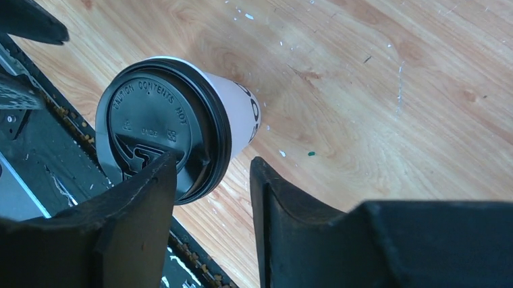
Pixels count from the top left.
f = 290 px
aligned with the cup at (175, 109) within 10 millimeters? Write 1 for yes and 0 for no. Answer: 0
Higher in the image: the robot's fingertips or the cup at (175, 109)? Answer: the cup at (175, 109)
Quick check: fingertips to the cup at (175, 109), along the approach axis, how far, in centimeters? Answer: 2.4
